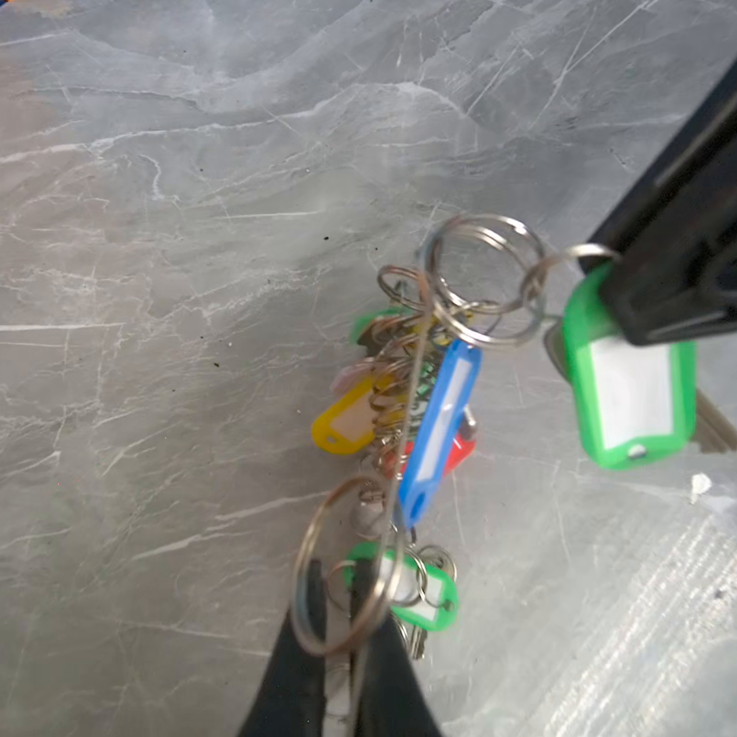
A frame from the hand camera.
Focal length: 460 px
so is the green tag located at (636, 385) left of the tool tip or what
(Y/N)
N
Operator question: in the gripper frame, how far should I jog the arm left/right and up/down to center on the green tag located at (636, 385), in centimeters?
6.0 right, 3.7 up
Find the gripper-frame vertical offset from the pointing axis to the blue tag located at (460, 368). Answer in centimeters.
2.6 up
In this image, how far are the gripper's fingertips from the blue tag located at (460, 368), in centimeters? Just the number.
5.6
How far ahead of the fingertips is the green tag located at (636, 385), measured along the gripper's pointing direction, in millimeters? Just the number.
13
